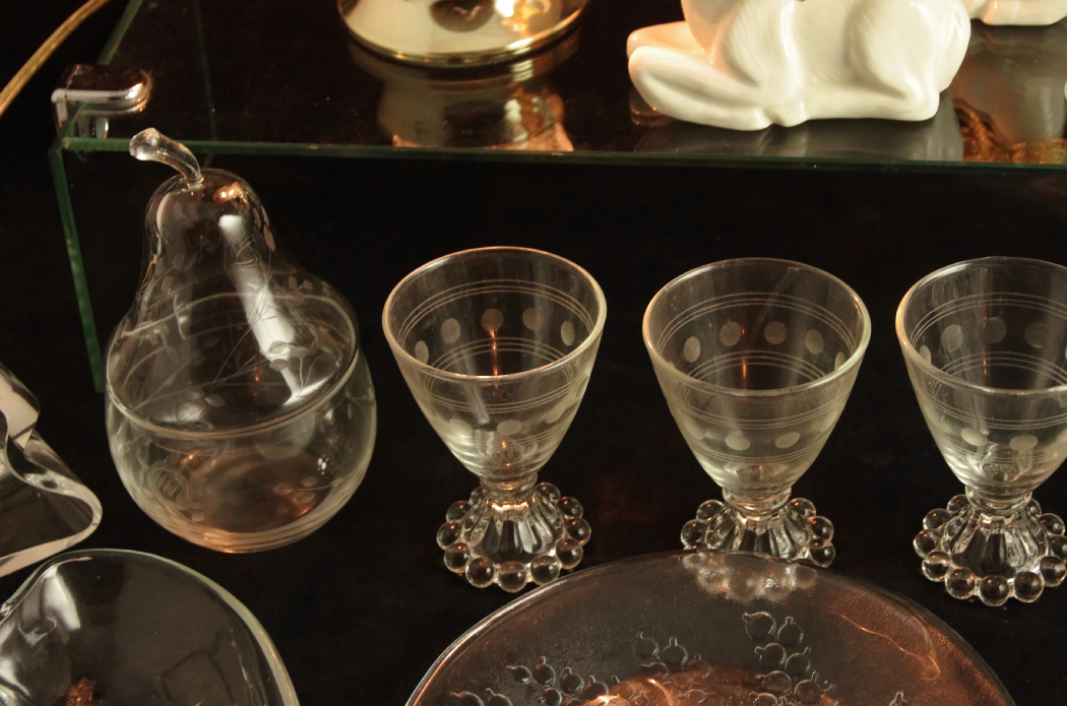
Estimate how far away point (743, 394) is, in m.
0.721
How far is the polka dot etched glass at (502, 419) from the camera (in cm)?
76.7
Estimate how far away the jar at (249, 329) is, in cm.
77.1
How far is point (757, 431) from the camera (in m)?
0.721
